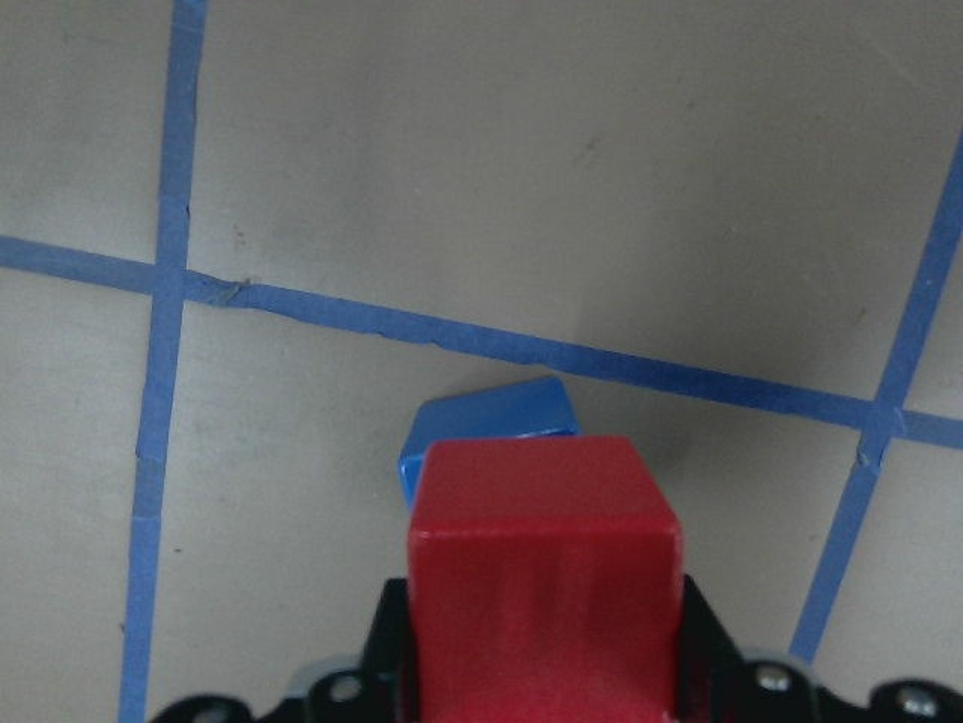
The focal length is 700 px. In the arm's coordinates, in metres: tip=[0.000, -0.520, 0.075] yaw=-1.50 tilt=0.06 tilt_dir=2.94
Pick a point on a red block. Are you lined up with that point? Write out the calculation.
Red block: at (546, 541)
Going straight down, the gripper lands at: (536, 613)
Error right in the picture ≈ 0.001 m
Error up in the picture ≈ 0.028 m
Picture right, in the arm's axes = (cos(yaw), sin(yaw)) = (cos(-1.50), sin(-1.50)) = (0.071, -0.997)
Picture up, in the arm's axes = (-sin(yaw), cos(yaw)) = (0.997, 0.071)
Move = error right × picture right + error up × picture up = 0.001 × (0.071, -0.997) + 0.028 × (0.997, 0.071) = (0.028, 0.001) m
New position = tip + move = (0.000, -0.520) + (0.028, 0.001) = (0.028, -0.519) m
Length of the move = √(0.028² + 0.001²) = 0.028 m
Lined up (within 0.02 m)? 0.028 ≥ 0.02, so no
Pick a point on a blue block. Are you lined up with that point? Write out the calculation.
Blue block: at (530, 407)
Going straight down, the gripper lands at: (536, 613)
Error right in the picture ≈ 0.002 m
Error up in the picture ≈ 0.036 m
Picture right, in the arm's axes = (cos(yaw), sin(yaw)) = (cos(-1.50), sin(-1.50)) = (0.071, -0.997)
Picture up, in the arm's axes = (-sin(yaw), cos(yaw)) = (0.997, 0.071)
Move = error right × picture right + error up × picture up = 0.002 × (0.071, -0.997) + 0.036 × (0.997, 0.071) = (0.036, 0.001) m
New position = tip + move = (0.000, -0.520) + (0.036, 0.001) = (0.036, -0.519) m
Length of the move = √(0.036² + 0.001²) = 0.036 m
Lined up (within 0.02 m)? 0.036 ≥ 0.02, so no
